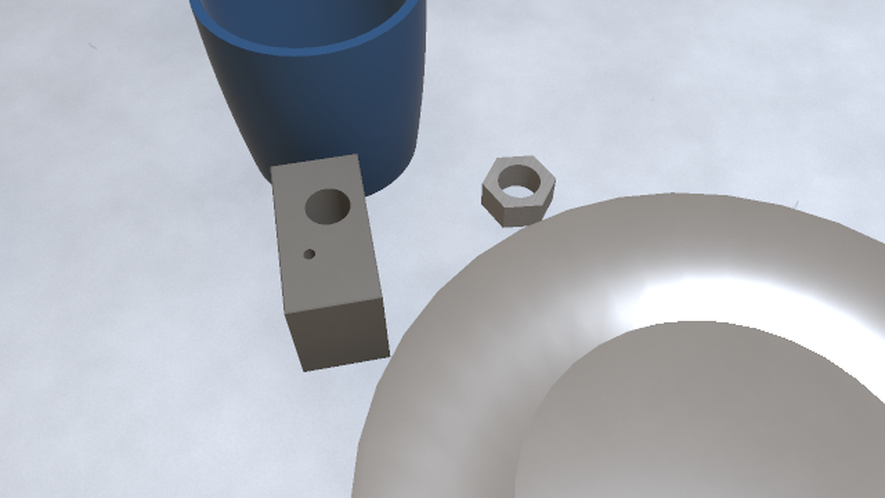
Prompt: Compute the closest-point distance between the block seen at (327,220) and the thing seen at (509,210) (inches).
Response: 1.9 inches.

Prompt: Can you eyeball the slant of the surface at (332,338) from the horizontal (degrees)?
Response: 90°.

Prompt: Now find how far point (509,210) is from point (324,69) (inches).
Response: 3.7 inches.

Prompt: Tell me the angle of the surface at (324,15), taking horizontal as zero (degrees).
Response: 86°.

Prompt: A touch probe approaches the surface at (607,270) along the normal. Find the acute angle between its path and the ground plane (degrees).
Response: 82°.

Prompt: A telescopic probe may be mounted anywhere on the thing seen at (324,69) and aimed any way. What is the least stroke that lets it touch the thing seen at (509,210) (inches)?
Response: 1.4 inches.

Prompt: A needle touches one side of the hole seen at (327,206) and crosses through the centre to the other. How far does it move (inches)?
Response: 0.6 inches.

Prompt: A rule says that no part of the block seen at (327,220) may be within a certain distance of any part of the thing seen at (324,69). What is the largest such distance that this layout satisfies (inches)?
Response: 0.3 inches.

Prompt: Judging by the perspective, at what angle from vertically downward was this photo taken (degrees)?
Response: 35°.

